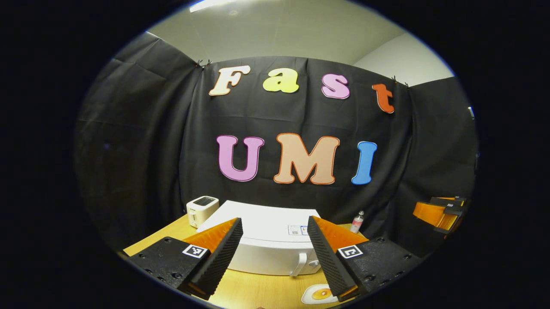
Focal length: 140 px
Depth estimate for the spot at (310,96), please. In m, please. 0.736
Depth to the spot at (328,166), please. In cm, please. 70.3
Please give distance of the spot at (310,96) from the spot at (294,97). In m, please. 0.096
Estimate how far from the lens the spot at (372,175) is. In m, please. 0.676
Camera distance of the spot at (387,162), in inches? 24.9
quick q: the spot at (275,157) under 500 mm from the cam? no
